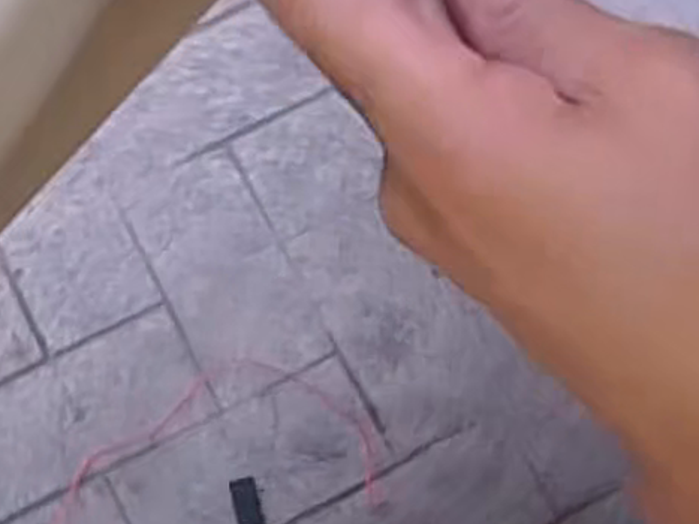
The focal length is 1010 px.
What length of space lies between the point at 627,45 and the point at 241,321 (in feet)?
2.063

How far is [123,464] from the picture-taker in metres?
0.775

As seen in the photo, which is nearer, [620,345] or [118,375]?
[620,345]

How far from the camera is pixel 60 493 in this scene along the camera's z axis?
2.535ft

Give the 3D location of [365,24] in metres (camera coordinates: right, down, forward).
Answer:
(0.003, -0.043, 0.192)

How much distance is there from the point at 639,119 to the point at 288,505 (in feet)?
2.038

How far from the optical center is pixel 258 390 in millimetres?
787

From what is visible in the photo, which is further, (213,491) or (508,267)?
(213,491)

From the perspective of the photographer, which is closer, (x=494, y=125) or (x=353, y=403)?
(x=494, y=125)

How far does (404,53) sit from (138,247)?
2.184 feet

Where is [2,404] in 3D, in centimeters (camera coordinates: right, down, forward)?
(-26.9, 11.3, 79.7)

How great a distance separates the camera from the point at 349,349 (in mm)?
788

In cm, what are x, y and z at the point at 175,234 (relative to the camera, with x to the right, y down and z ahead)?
(-13.9, -2.0, 83.2)

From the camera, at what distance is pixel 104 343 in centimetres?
80.6

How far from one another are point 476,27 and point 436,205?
0.134ft

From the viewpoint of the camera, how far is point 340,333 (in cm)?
79.0

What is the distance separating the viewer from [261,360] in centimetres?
78.9

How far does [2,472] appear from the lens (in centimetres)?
78.0

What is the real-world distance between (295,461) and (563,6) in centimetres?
61.2

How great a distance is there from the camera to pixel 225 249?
82.3 centimetres

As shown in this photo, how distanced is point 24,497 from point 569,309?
672mm
